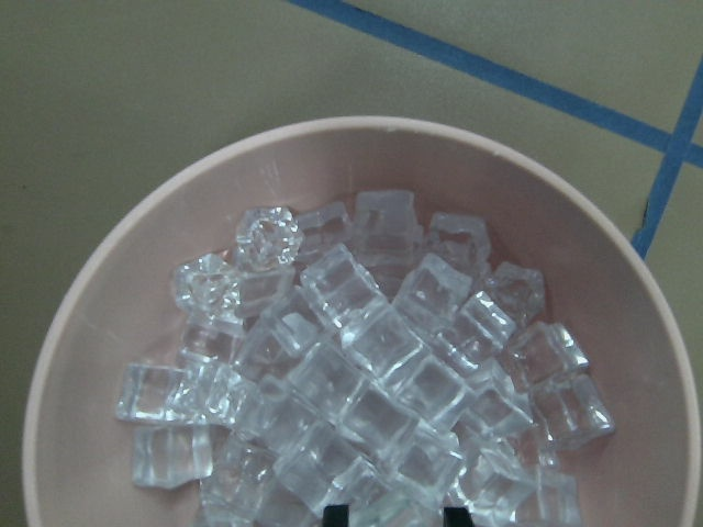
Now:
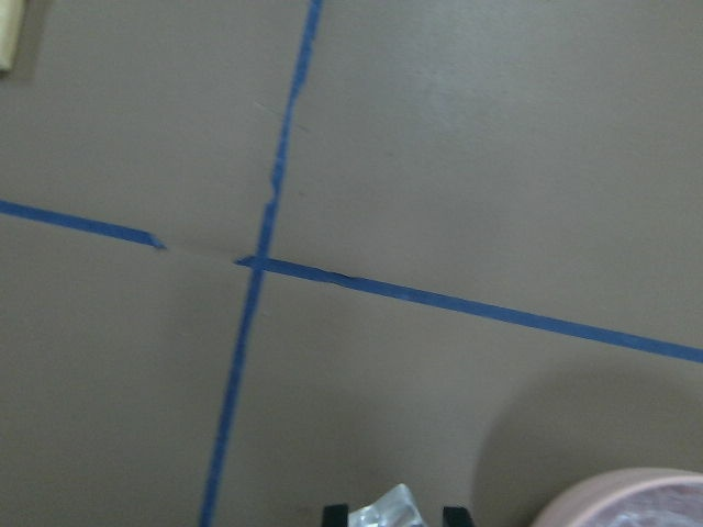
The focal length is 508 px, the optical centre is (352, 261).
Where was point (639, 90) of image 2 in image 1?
out of view
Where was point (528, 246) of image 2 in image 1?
out of view
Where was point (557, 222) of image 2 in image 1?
out of view
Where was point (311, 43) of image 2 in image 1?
out of view
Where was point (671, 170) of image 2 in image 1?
out of view
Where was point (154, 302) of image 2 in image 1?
out of view
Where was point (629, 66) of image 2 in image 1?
out of view
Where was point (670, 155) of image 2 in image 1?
out of view
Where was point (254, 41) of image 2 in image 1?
out of view
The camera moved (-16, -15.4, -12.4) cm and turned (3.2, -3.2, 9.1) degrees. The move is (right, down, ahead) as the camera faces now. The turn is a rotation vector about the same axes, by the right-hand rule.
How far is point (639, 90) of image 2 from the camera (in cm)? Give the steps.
In image 1: out of view, so can't triangulate
Estimated depth ≈ 38.3 cm
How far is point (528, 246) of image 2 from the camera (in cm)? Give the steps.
In image 1: out of view, so can't triangulate
Estimated depth ≈ 38.0 cm
